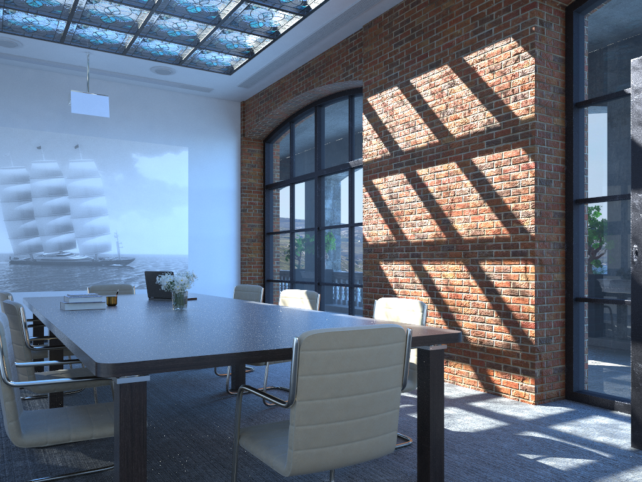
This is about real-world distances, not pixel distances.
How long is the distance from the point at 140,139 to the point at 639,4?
23.2 feet

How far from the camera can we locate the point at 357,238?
757 centimetres

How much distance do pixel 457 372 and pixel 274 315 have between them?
2.34 metres

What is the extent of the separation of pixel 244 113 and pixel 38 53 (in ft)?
10.9

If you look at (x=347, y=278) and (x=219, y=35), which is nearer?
(x=219, y=35)

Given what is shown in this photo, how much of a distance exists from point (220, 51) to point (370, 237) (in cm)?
335

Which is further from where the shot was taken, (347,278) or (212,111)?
(212,111)

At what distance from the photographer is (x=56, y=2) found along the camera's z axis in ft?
20.0

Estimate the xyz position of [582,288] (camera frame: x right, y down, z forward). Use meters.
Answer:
(2.22, 0.21, 4.72)

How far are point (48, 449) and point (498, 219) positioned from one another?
3.88 meters

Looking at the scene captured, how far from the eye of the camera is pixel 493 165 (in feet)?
16.2

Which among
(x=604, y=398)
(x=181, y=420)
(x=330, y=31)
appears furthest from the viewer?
(x=330, y=31)

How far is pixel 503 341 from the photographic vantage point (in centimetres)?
485

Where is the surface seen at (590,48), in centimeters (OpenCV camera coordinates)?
(226, -180, 466)

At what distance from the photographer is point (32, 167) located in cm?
811

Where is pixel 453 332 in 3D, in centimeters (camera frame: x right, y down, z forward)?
(68, 36, 285)

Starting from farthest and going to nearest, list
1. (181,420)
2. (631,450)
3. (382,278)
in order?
(382,278) > (181,420) > (631,450)

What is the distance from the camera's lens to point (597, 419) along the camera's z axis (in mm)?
4153

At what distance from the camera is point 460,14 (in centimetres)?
528

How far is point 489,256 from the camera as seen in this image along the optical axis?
196 inches

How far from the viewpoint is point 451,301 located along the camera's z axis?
17.7ft

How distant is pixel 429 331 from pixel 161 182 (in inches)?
281

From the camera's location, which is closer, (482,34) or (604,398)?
(604,398)
